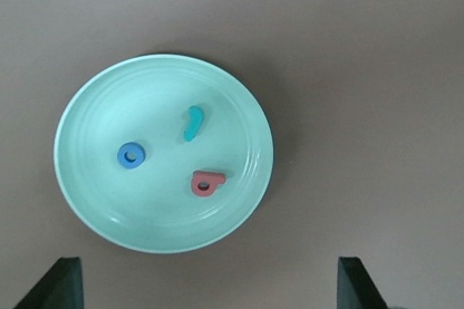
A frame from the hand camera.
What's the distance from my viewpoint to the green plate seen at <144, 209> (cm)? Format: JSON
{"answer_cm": 42}
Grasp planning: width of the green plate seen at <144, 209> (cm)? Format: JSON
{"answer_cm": 20}
